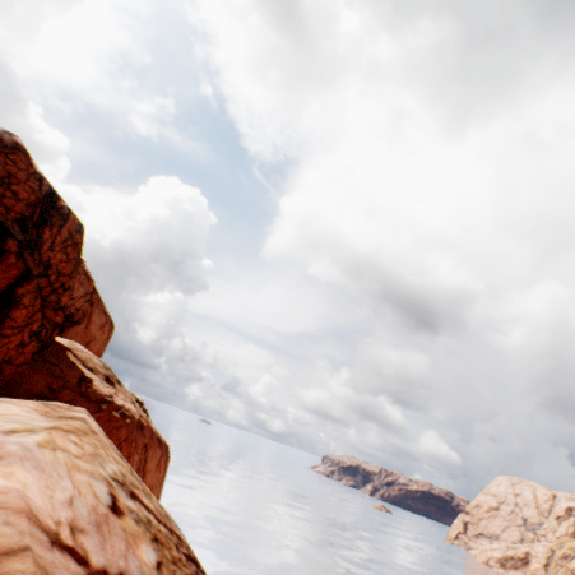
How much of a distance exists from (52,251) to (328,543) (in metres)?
78.6

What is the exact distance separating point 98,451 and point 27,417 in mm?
1371

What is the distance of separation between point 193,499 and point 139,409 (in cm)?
6023

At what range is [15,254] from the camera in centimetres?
1257

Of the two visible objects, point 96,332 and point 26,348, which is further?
point 96,332

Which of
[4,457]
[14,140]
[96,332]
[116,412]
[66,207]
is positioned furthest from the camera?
[96,332]

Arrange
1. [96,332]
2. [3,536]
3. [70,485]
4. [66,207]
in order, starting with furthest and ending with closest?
[96,332]
[66,207]
[70,485]
[3,536]

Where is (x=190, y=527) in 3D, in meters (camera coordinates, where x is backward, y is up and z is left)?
(-57.29, -35.22, 14.13)

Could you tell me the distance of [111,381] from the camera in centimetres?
2215

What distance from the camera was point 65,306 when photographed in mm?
17416

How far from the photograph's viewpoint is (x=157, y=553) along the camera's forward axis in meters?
6.11

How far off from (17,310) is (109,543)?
34.4 feet

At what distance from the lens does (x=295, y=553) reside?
61.1m

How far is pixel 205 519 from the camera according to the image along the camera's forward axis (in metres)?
63.6

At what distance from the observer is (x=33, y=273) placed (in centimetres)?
1319

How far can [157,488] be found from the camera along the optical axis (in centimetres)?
2626

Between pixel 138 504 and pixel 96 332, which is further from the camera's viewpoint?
pixel 96 332

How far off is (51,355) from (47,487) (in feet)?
45.0

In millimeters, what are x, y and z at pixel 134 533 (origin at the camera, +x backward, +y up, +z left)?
(-6050, -3819, 2358)

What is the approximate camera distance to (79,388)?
675 inches

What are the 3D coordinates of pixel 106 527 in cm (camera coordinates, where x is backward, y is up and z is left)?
(-558, -343, 257)

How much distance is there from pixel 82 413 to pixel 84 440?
1.55 m

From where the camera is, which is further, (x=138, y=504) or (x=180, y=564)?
(x=138, y=504)
